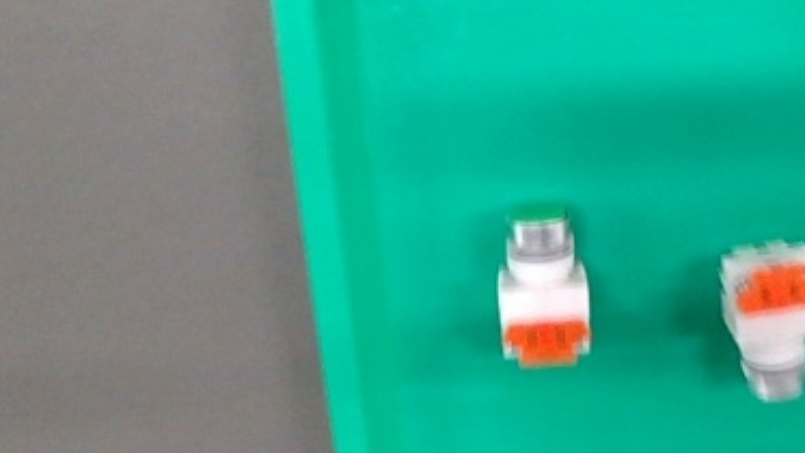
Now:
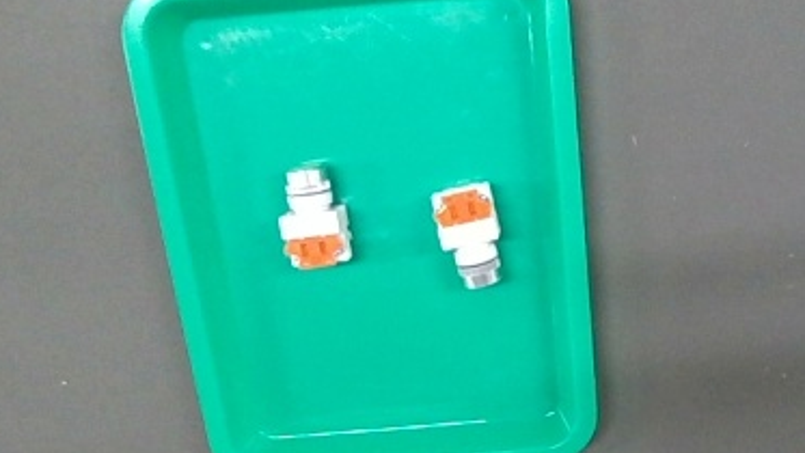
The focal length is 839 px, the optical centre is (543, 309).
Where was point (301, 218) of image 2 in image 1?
[531, 294]
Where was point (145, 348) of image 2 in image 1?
[261, 446]
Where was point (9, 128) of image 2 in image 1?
[67, 122]
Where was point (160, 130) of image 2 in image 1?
[323, 148]
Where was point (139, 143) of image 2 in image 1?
[272, 156]
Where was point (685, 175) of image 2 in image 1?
out of view
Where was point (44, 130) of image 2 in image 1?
[123, 128]
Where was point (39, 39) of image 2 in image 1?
out of view
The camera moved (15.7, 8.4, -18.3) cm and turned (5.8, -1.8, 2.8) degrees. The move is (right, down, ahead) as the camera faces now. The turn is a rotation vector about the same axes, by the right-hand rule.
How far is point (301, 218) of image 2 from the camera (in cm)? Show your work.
Same point in image 1: (531, 294)
Lens distortion: small
Without the rotation = (531, 294) rotated by (-5.8, 1.8, -2.8) degrees = (559, 379)
Disparity in x = 559 − 301 = 258 px
Pixels from centre = 559 − 543 = 16 px
Depth = (focal length × move right − pixels from centre × move ahead) / disparity = (839 × 15.7 − 16 × (-18.3)) / 258 = (13172.3 − (-292.8)) / 258 = 13465.1 / 258 = 52.2 cm
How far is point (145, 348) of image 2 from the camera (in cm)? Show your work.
Same point in image 1: (261, 446)
Lens distortion: small
Without the rotation = (261, 446) rotated by (-5.8, 1.8, -2.8) degrees = (293, 546)
Disparity in y = 546 − 348 = 198 px
Pixels from centre = 546 − 309 = 237 px
Depth = (focal length × move down − pixels from centre × move ahead) / disparity = (839 × 8.4 − 237 × (-18.3)) / 198 = (7047.6 − (-4337.1)) / 198 = 11384.7 / 198 = 57.5 cm
